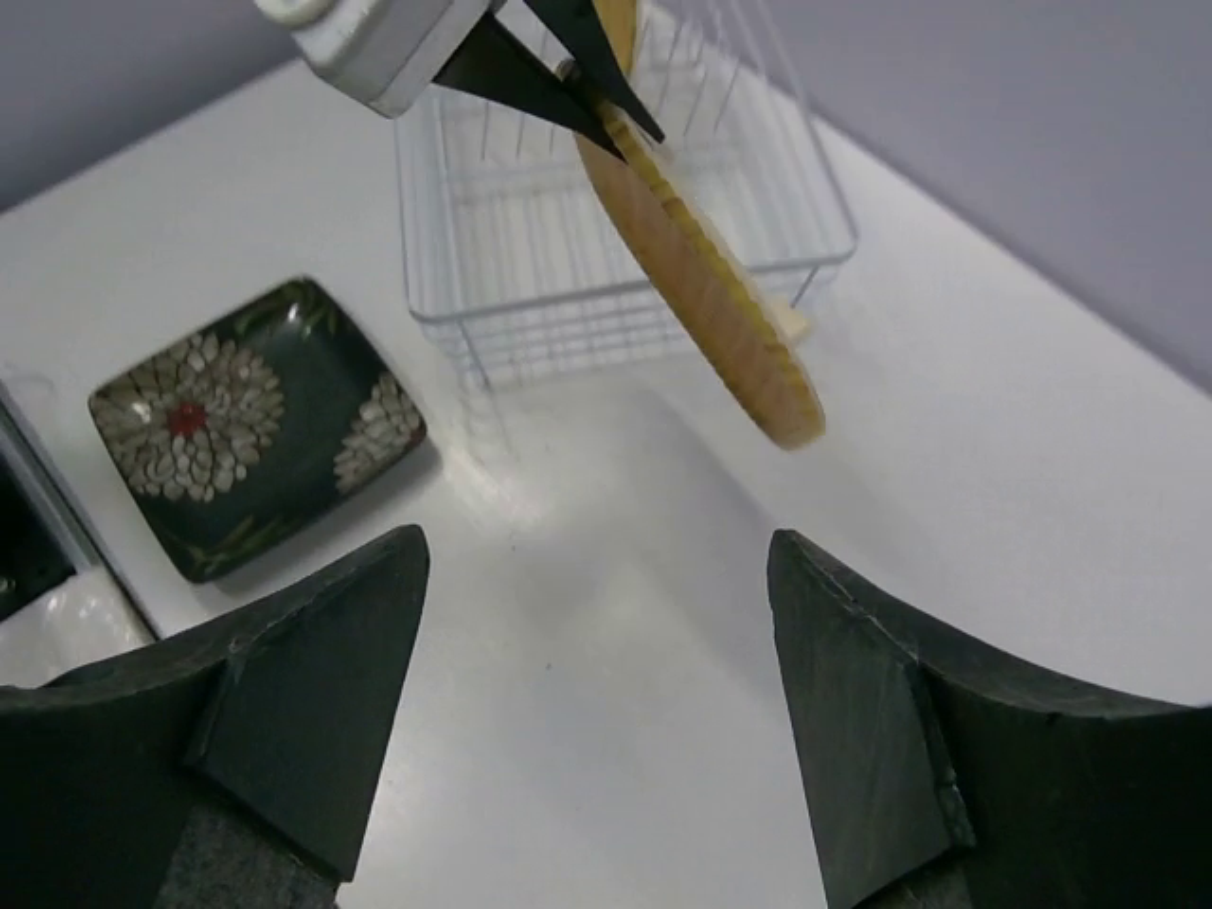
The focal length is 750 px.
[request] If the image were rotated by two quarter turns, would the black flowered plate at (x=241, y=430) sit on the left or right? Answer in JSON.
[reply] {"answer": "right"}
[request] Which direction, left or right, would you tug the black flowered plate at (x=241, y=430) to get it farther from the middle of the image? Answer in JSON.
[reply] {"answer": "left"}
